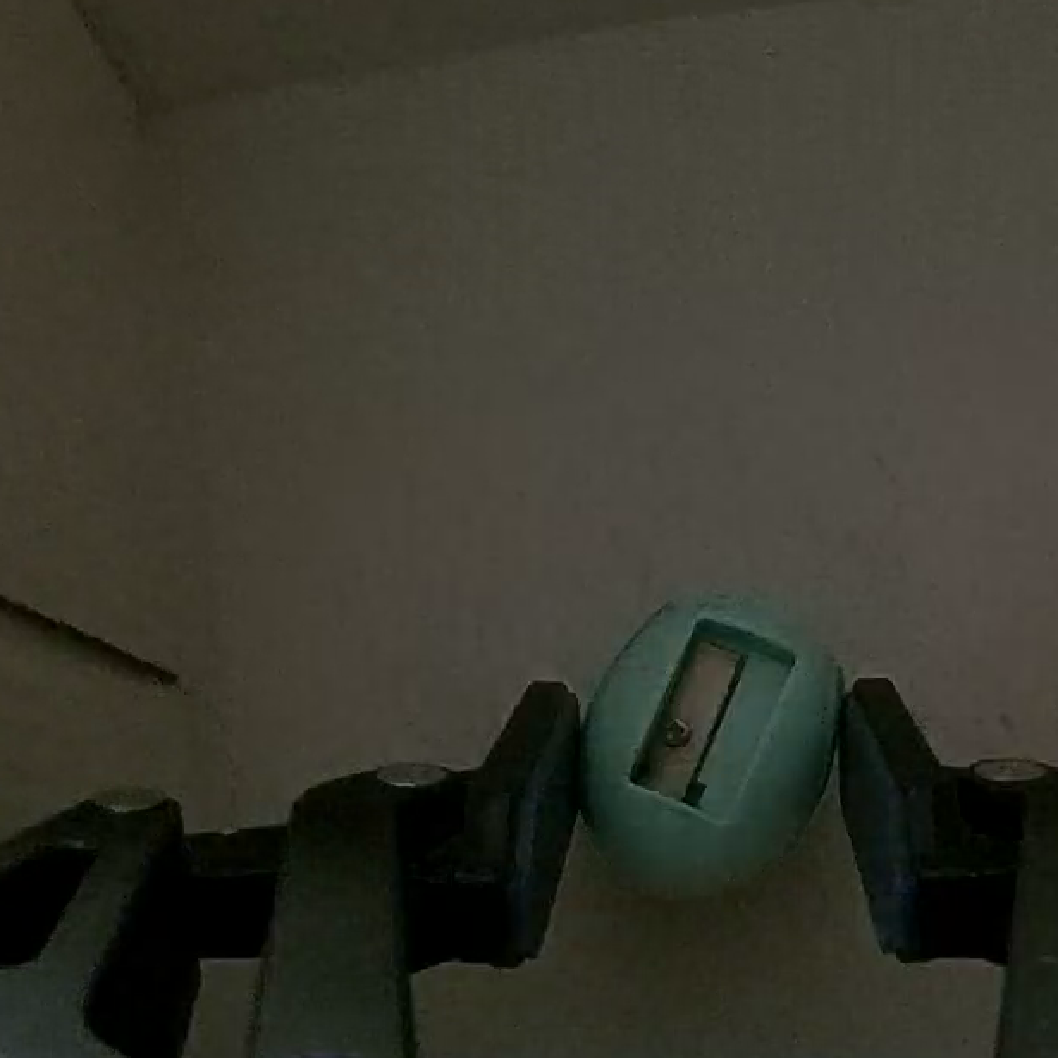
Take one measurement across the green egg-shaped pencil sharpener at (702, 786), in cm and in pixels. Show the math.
True span ≈ 3.4 cm
Edges: (689, 895), (726, 599)
Span in pixels = √((726 − 689)² + (895 − 599)²) = 298 px
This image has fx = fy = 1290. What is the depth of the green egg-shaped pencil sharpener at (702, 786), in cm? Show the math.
Distance from the camera = focal length × true span ÷ span in pixels = 1290 × 3.4 ÷ 298 = 14.7 cm
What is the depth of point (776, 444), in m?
0.19
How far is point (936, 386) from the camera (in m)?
0.20
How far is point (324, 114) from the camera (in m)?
0.21
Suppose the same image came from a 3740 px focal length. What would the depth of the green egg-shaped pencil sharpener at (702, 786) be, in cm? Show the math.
Distance from the camera = focal length × true span ÷ span in pixels = 3740 × 3.4 ÷ 298 = 42.7 cm
